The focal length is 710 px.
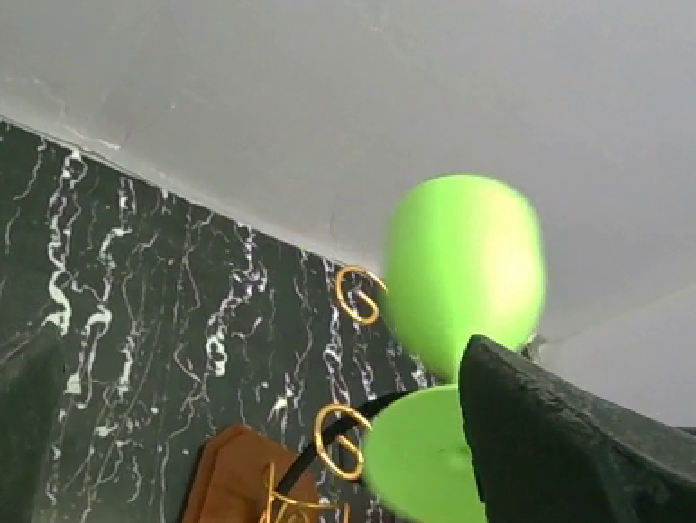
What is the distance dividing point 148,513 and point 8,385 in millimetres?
535

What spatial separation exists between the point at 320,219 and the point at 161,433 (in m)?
0.346

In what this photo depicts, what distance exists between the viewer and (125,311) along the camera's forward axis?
0.670 m

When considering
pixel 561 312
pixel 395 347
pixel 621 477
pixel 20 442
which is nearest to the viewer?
pixel 621 477

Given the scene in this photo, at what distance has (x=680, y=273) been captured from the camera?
1.006m

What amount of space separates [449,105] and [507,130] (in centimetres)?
7.5

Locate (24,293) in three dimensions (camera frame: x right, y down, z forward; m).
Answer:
(-0.292, 0.029, 0.609)

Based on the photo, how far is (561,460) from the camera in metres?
0.100

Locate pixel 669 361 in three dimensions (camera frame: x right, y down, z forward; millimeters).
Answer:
(428, 134, 994)

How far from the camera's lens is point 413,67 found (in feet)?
2.290

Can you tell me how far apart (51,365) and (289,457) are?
1.964 feet

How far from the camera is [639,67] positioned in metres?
0.713

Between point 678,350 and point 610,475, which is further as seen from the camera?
point 678,350

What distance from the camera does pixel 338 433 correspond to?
2.061 feet

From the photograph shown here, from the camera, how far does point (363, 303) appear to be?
90.8cm

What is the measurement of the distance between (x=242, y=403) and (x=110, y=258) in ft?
0.649

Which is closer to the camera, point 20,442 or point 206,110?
point 20,442

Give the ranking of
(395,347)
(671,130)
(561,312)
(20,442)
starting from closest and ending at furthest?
(20,442), (671,130), (395,347), (561,312)

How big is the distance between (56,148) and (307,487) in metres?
0.433

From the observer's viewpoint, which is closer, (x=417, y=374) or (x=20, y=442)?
(x=20, y=442)

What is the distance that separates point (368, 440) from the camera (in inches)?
10.36

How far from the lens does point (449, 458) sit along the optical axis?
261 mm

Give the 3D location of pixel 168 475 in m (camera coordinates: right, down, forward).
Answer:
(-0.162, 0.194, 0.625)
